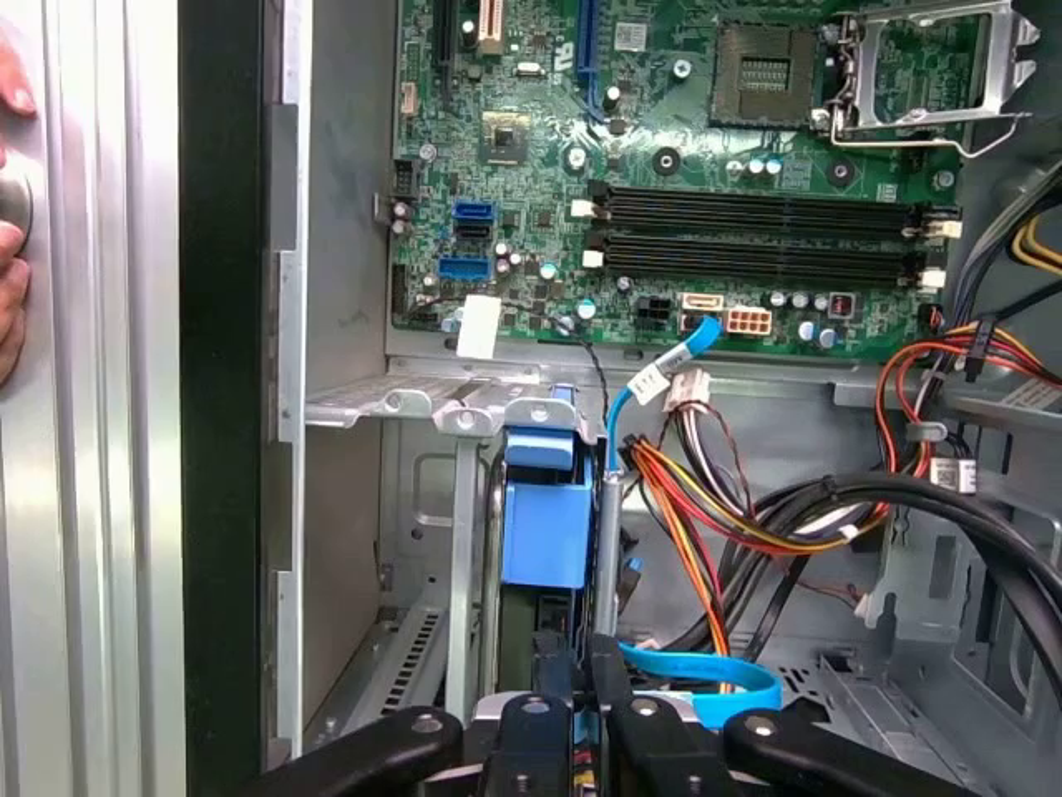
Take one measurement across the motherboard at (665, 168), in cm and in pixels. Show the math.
Physical size ~ 24.1 cm
Edge pixels: (395, 153), (955, 186)
Size in the image = sqrt((955 - 395)**2 + (186 - 153)**2) = 561 px
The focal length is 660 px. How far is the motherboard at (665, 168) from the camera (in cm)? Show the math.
Depth = focal length * physical size / size in the image = 660 * 24.1 / 561 = 28.4 cm
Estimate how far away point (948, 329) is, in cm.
28.0
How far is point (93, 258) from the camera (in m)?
0.323
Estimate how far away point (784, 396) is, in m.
0.304
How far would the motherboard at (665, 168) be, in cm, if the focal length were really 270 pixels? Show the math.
Depth = focal length * physical size / size in the image = 270 * 24.1 / 561 = 11.6 cm
